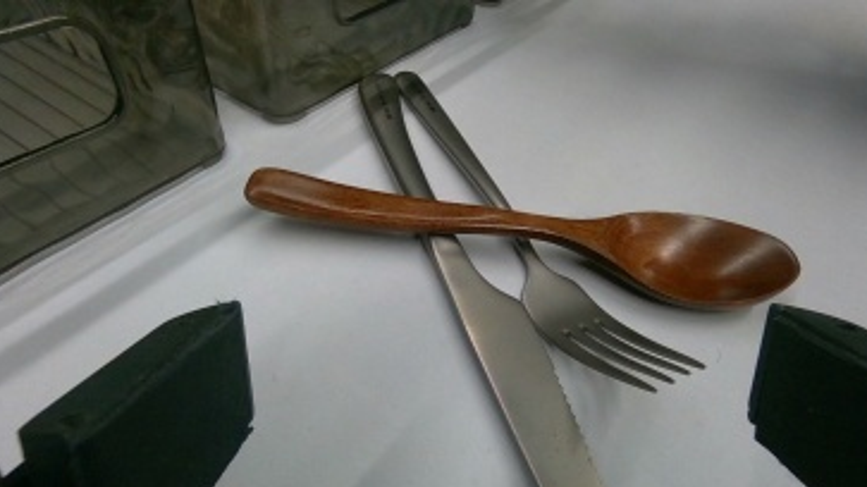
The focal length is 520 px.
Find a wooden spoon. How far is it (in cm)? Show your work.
Pixel: (701, 261)
Edge pixels: (254, 173), (792, 281)
Size in pixels = sqrt((792 - 254)^2 + (281 - 173)^2) = 549 px
Real size: about 18.0 cm
Depth = focal length * real size / size in pixels = 520 * 18.0 / 549 = 17.0 cm
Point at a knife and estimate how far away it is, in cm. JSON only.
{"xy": [507, 344], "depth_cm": 15.4}
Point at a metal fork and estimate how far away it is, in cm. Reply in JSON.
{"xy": [579, 328], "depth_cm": 16.1}
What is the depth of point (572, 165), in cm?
22.2
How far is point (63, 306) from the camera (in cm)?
15.2
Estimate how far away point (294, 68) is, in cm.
20.4
